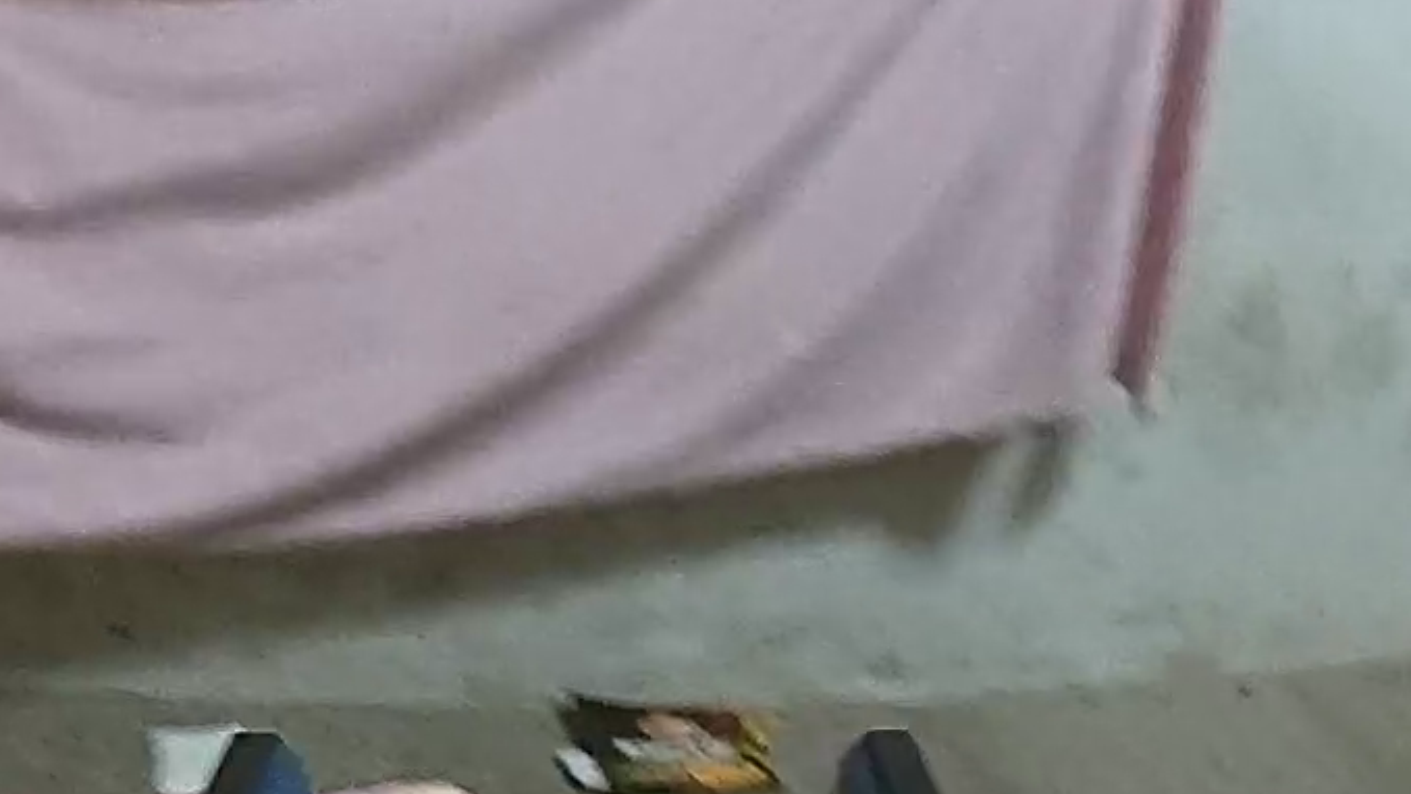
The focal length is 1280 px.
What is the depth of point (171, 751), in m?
1.113
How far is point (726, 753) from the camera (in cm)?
125.8
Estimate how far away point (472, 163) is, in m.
1.007
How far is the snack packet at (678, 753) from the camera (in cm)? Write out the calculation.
Actual span ≈ 22.0 cm
Edge pixels: (561, 744), (774, 762)
Apparent span = √((774 - 561)² + (762 - 744)²) = 214 px
Distance = focal length × actual span / apparent span = 1280 × 22.0 / 214 = 131.6 cm
